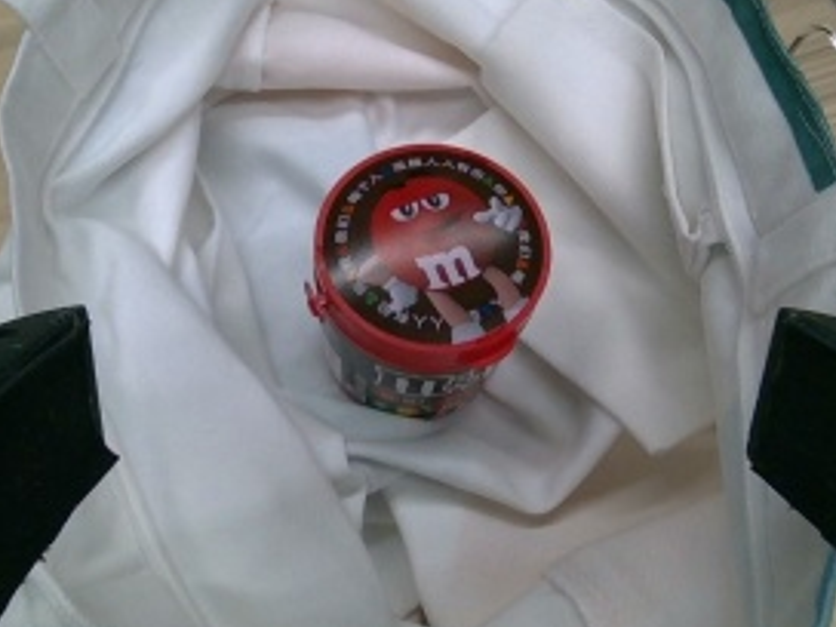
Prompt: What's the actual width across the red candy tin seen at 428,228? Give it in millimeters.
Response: 60 mm

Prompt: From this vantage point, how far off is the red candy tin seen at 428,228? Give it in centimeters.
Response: 18 cm

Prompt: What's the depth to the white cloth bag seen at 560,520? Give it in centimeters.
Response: 22 cm

